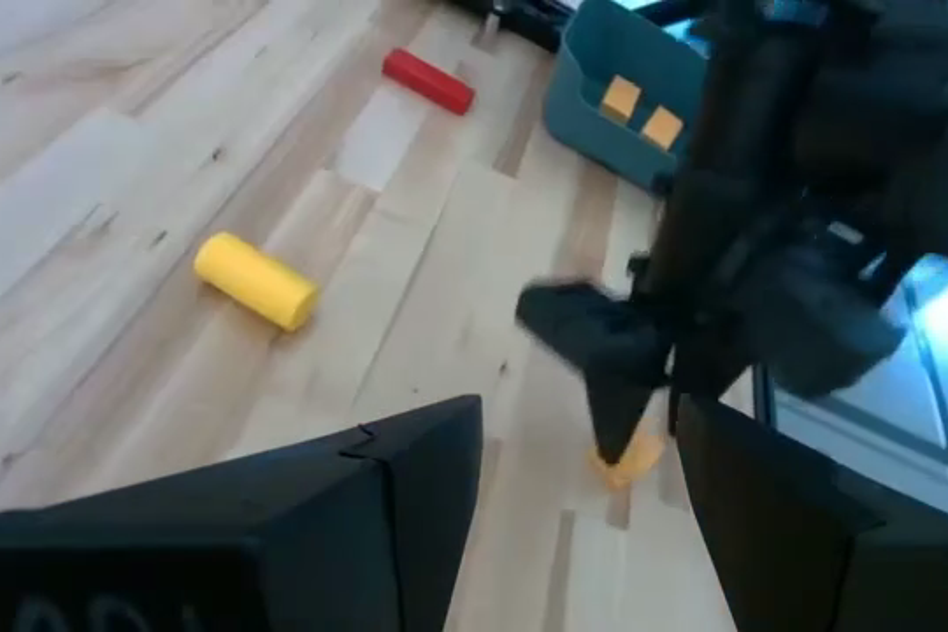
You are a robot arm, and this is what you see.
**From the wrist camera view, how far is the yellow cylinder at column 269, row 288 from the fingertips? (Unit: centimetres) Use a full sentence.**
The yellow cylinder at column 269, row 288 lies roughly 25.4 cm from the fingertips.

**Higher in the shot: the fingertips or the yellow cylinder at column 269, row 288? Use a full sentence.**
The yellow cylinder at column 269, row 288 is higher in the shot.

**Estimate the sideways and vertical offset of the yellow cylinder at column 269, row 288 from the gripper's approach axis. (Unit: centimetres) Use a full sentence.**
The in-plane displacement from the gripper axis to the yellow cylinder at column 269, row 288 amounts to 15.2 cm left and 3.4 cm down.

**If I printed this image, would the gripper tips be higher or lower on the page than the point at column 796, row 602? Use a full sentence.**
The gripper tips are higher in the image.

